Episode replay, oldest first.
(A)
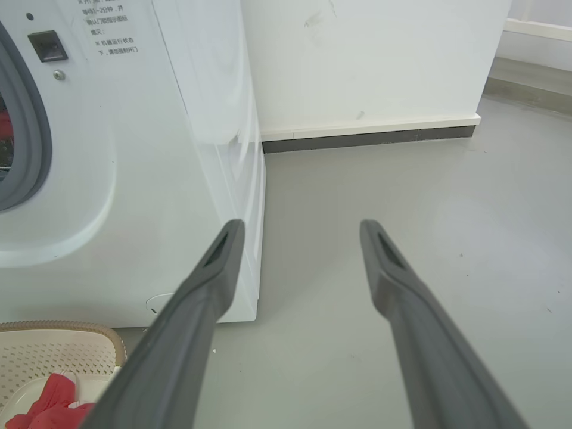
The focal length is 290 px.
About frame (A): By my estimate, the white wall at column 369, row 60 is 78.3cm from the camera.
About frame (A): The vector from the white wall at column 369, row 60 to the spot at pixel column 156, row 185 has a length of 71.1cm.
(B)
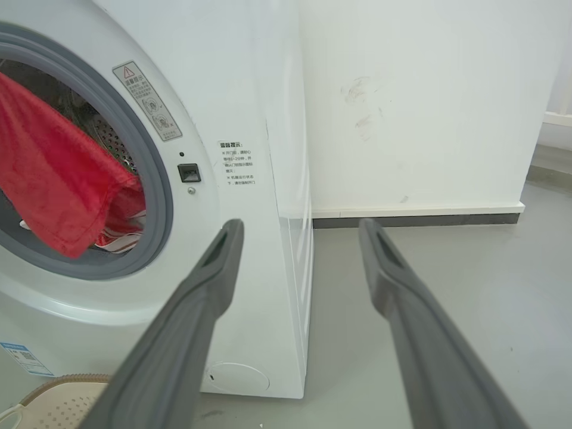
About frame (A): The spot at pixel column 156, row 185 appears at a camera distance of 31.3cm.
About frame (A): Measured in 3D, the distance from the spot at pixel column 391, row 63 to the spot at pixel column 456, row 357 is 88.7cm.
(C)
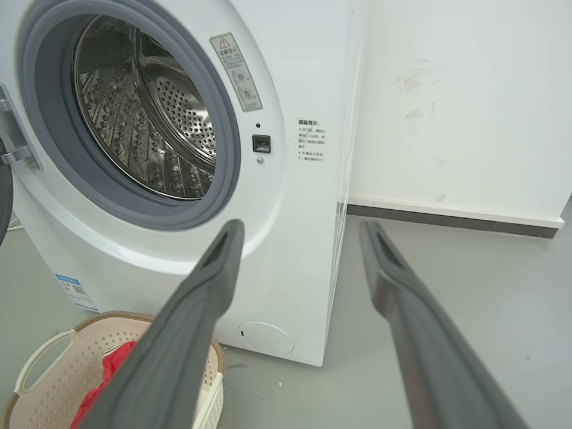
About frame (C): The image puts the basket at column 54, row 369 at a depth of 50.1cm.
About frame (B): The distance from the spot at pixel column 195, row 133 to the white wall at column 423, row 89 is 71.5cm.
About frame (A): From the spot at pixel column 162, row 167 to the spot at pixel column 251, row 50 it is 62.4cm.
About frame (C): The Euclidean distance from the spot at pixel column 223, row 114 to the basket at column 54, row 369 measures 52.4cm.
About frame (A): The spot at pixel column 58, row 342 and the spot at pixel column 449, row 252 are 75.3cm apart.
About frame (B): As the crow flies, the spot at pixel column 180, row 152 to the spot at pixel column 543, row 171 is 148.3cm.
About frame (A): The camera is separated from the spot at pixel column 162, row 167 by 29.8cm.
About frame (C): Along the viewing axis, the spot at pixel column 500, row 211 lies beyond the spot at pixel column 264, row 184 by 51.5cm.
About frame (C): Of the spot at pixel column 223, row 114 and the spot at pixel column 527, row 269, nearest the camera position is the spot at pixel column 223, row 114.
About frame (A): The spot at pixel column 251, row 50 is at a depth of 78.2cm.
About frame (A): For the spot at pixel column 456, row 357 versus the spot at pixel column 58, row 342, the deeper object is the spot at pixel column 58, row 342.
